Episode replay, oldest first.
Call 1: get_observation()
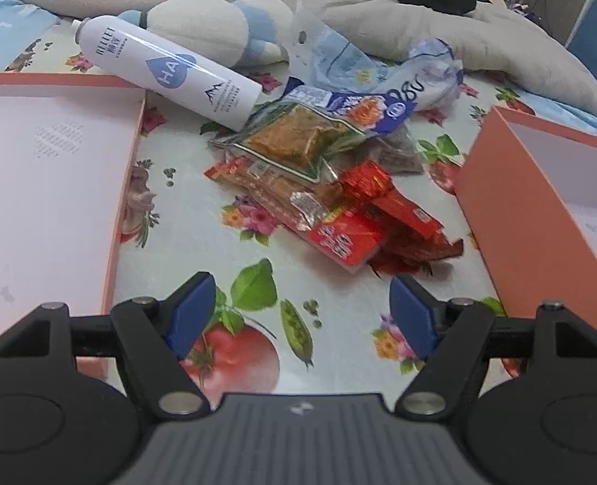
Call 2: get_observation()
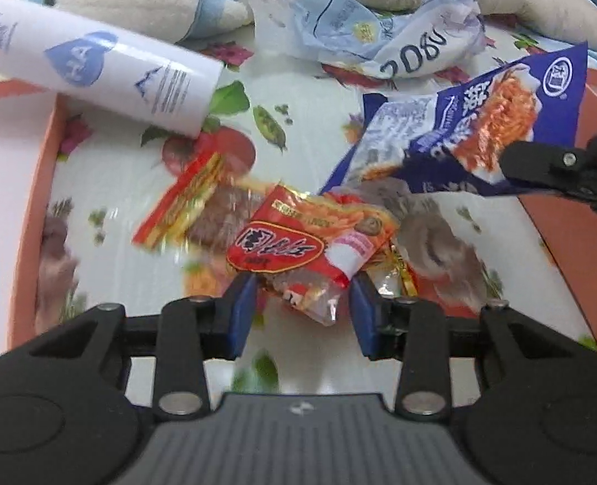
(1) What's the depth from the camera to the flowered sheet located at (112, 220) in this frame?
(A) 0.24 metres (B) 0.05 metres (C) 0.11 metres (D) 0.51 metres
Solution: A
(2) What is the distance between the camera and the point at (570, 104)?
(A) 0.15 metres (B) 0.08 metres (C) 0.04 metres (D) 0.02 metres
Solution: A
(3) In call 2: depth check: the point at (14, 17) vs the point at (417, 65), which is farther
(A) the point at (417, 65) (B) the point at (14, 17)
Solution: A
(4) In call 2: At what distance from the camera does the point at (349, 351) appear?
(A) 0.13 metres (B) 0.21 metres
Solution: B
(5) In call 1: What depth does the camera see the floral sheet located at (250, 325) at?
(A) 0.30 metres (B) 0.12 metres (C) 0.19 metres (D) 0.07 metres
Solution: A
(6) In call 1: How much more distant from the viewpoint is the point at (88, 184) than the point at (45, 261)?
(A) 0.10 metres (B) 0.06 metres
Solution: B
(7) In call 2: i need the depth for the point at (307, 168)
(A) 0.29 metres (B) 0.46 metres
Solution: A
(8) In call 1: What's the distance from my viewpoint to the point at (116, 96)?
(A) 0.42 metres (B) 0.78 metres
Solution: A
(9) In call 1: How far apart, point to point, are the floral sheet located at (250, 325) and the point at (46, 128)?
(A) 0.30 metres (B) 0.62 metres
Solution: A
